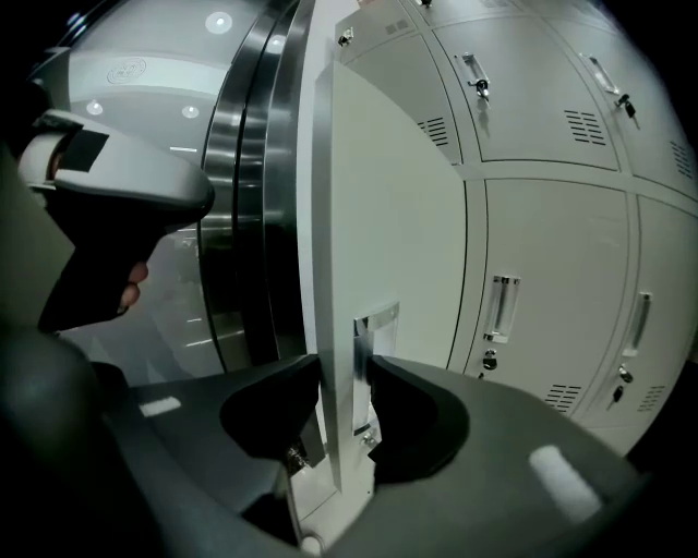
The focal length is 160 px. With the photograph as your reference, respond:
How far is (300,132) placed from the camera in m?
0.300

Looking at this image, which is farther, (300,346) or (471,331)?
(300,346)

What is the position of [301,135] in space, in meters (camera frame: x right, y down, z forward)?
(-0.108, -0.327, 0.304)

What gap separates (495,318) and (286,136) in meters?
0.517

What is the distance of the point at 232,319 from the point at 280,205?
12.12 inches

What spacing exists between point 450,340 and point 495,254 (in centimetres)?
15.2

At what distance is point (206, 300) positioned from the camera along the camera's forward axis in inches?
13.76

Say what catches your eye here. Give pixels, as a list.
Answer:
- pale grey metal locker door [399,218]
- handle [374,326]

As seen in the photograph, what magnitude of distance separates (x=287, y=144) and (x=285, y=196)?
0.122m

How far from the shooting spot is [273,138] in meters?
0.256

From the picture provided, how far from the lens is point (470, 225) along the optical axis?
0.210 metres

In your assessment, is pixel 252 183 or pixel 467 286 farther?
pixel 252 183

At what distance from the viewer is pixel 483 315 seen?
0.695ft

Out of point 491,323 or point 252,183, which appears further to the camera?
point 252,183

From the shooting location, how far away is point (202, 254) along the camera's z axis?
0.341m

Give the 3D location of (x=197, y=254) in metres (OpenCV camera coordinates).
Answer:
(-0.385, -0.057, 0.333)

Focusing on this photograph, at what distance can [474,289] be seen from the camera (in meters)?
0.218

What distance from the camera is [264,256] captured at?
0.285m
